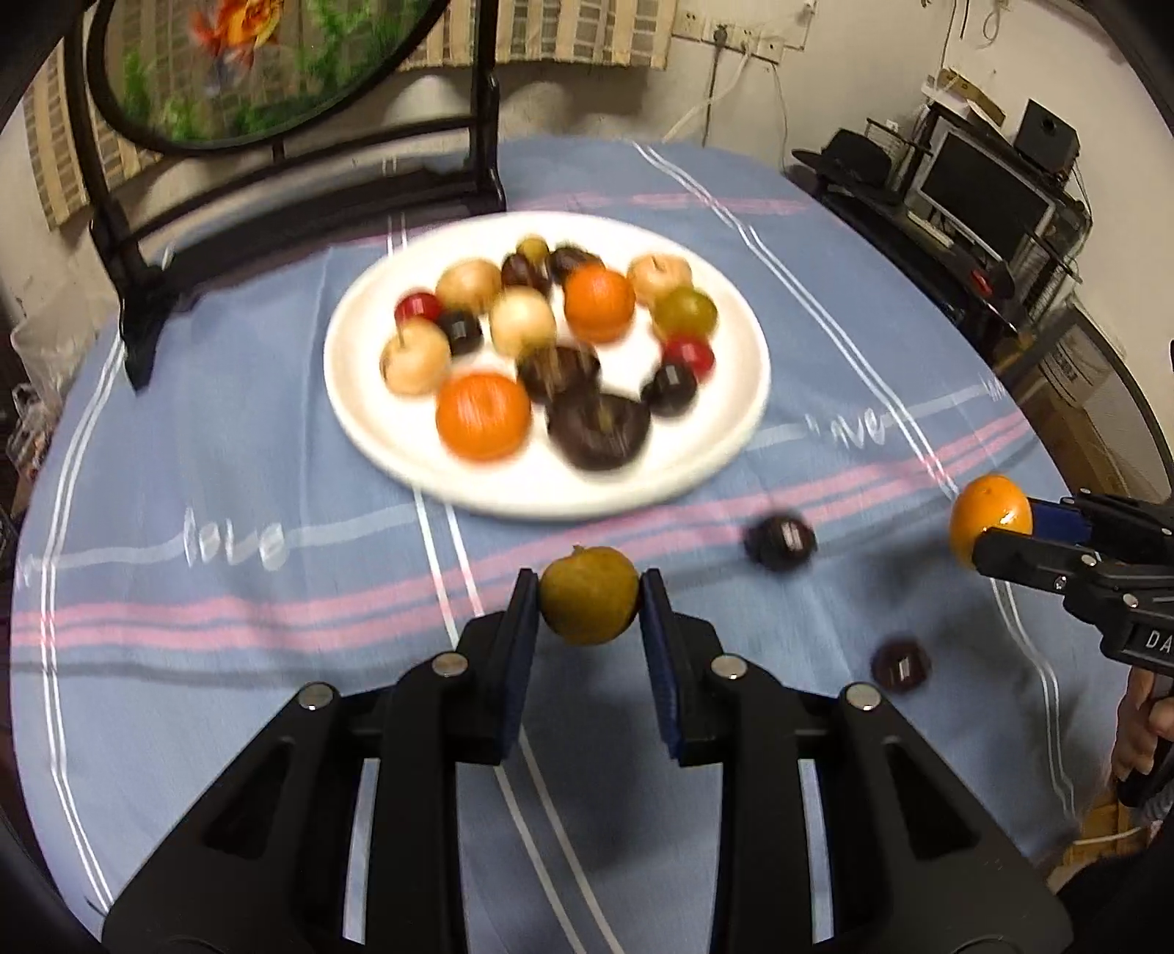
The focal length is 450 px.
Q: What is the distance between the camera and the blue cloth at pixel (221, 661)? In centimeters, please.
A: Roughly 14.0 centimeters.
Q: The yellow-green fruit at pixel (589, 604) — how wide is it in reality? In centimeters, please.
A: I'd estimate 2.6 centimeters.
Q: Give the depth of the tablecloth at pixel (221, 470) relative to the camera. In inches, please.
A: Roughly 7.7 inches from the viewpoint.
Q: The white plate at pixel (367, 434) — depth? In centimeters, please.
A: 18.5 centimeters.
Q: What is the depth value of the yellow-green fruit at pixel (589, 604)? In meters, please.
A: It's about 0.110 meters away.
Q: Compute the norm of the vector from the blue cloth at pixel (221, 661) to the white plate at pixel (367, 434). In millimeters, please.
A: About 132 millimeters, straight-line.
